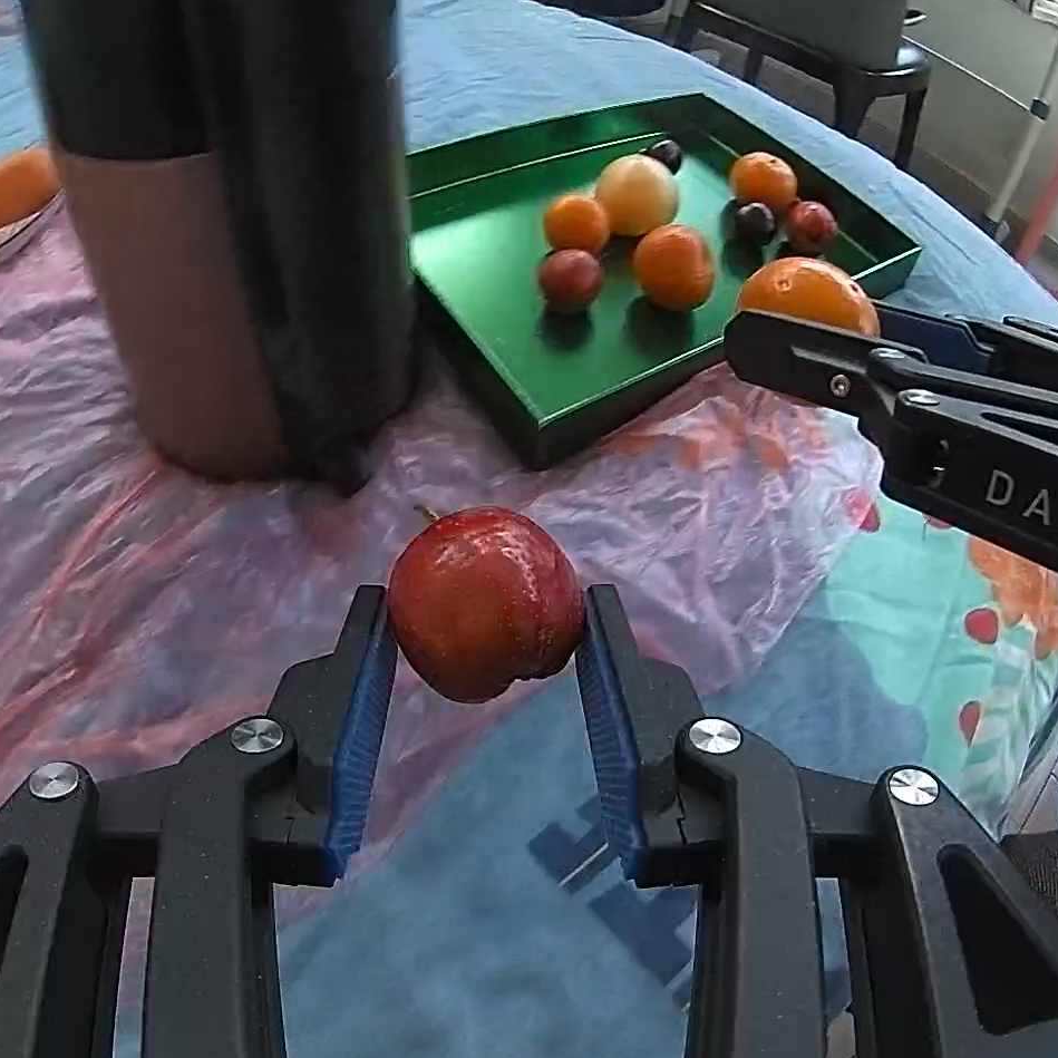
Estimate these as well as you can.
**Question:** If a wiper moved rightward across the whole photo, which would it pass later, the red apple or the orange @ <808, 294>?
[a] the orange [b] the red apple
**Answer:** a

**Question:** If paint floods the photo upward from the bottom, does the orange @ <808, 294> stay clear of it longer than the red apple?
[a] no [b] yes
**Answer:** b

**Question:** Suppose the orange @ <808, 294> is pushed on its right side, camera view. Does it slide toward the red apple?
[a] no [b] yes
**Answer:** b

